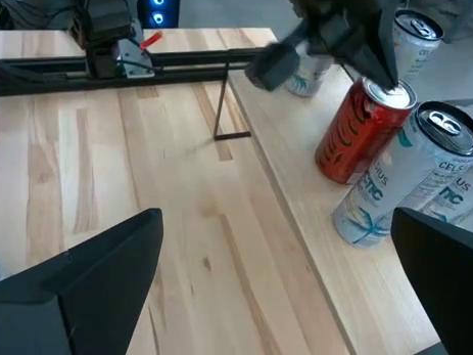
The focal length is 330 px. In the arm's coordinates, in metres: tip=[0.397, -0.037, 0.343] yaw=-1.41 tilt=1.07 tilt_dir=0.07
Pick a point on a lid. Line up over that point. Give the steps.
Lid: at (396, 98)
Going straight down, the gripper lands: below the image
Offset right in the image ≈ 0.134 m
Offset up in the image ≈ 0.190 m
Image right, in the arm's axes = (cos(yaw), sin(yaw)) = (cos(-1.41), sin(-1.41)) = (0.160, -0.987)
Image up, in the arm's axes = (-sin(yaw), cos(yaw)) = (0.987, 0.160)
Move = offset right × image right + offset up × image up = 0.134 × (0.160, -0.987) + 0.190 × (0.987, 0.160) = (0.209, -0.102) m
Target = tip + move = (0.397, -0.037) + (0.209, -0.102) = (0.606, -0.139) m
Length of the move = √(0.209² + (-0.102)²) = 0.233 m
Already lined up (within 0.02 m)? 0.233 ≥ 0.02, so no
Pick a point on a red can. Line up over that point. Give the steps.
Red can: at (374, 109)
Going straight down, the gripper lands: below the image
Offset right in the image ≈ 0.114 m
Offset up in the image ≈ 0.180 m
Image right, in the arm's axes = (cos(yaw), sin(yaw)) = (cos(-1.41), sin(-1.41)) = (0.160, -0.987)
Image up, in the arm's axes = (-sin(yaw), cos(yaw)) = (0.987, 0.160)
Move = offset right × image right + offset up × image up = 0.114 × (0.160, -0.987) + 0.180 × (0.987, 0.160) = (0.196, -0.084) m
Target = tip + move = (0.397, -0.037) + (0.196, -0.084) = (0.593, -0.121) m
Length of the move = √(0.196² + (-0.084)²) = 0.213 m
Already lined up (within 0.02 m)? 0.213 ≥ 0.02, so no
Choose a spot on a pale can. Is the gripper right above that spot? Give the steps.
Pale can: at (435, 146)
Going straight down, the gripper lands: below the image
Offset right in the image ≈ 0.123 m
Offset up in the image ≈ 0.102 m
Image right, in the arm's axes = (cos(yaw), sin(yaw)) = (cos(-1.41), sin(-1.41)) = (0.160, -0.987)
Image up, in the arm's axes = (-sin(yaw), cos(yaw)) = (0.987, 0.160)
Move = offset right × image right + offset up × image up = 0.123 × (0.160, -0.987) + 0.102 × (0.987, 0.160) = (0.120, -0.105) m
Target = tip + move = (0.397, -0.037) + (0.120, -0.105) = (0.517, -0.142) m
Length of the move = √(0.120² + (-0.105)²) = 0.159 m
Lined up (within 0.02 m)? 0.159 ≥ 0.02, so no
